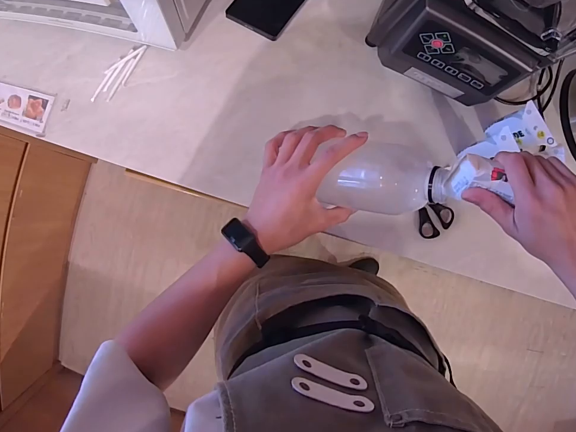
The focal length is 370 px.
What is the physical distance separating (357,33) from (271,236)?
1.200ft

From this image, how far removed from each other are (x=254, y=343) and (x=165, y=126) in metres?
0.327

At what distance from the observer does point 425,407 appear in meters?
0.233

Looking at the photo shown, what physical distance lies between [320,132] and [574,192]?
0.933 feet

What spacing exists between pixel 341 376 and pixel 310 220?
0.187 metres

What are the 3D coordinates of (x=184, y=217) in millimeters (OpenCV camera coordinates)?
(-405, 4, 1395)

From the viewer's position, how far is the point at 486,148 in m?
0.472

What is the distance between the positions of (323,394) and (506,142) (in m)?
0.421

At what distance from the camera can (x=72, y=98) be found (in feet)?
1.655

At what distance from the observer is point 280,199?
1.322ft

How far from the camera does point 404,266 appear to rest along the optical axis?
1.483 m

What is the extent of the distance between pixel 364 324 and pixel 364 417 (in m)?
0.167

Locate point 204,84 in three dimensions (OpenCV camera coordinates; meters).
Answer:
(-0.130, -0.195, 0.516)

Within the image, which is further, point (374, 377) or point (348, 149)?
point (348, 149)

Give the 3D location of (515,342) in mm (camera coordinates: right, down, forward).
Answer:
(1165, 663, 1553)

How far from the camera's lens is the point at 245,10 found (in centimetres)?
54.7

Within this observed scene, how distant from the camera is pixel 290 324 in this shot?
41.9cm

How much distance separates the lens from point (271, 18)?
1.820ft

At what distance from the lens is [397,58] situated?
463 mm
